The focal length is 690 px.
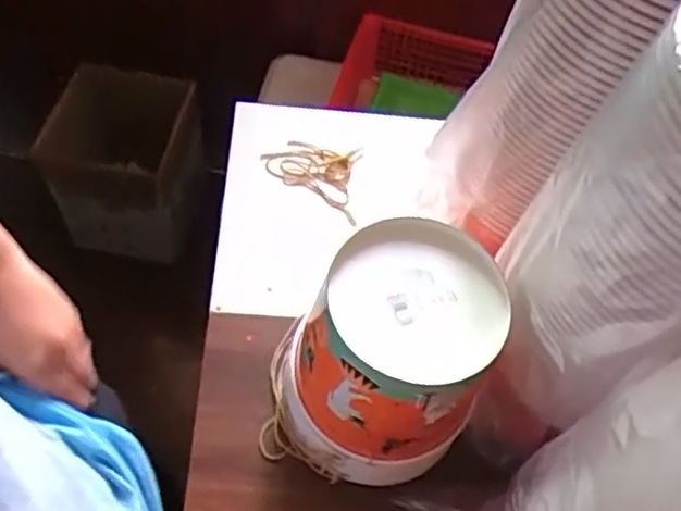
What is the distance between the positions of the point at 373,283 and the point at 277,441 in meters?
0.209

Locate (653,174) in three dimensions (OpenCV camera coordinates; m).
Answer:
(0.148, -0.038, 0.329)

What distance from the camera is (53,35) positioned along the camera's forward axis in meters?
1.270

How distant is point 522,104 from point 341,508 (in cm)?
36.8

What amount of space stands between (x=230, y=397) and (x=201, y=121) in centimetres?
97.4

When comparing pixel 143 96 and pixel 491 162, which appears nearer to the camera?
pixel 491 162

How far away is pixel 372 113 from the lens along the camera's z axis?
822mm

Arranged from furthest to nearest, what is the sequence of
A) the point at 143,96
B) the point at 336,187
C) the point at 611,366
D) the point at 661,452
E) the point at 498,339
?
1. the point at 143,96
2. the point at 336,187
3. the point at 498,339
4. the point at 611,366
5. the point at 661,452

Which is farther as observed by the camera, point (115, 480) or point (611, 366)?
point (115, 480)

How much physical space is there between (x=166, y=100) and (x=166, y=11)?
0.174 metres

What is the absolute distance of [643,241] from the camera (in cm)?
35.6

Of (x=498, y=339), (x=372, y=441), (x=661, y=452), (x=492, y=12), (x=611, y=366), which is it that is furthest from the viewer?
(x=492, y=12)

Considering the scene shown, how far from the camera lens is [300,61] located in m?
1.365

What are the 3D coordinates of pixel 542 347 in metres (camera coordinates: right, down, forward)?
(0.134, 0.061, 0.461)

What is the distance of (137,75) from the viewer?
134.8 centimetres

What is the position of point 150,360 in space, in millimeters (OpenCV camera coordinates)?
(-429, 237, 1564)

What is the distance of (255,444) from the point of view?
0.616 m

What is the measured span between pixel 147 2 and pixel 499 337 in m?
1.053

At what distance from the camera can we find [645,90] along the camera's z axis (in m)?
0.335

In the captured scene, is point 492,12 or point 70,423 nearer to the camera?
point 70,423

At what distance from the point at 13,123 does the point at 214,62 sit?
420 mm

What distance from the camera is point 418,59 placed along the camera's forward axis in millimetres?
1266

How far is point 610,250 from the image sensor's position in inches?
14.93
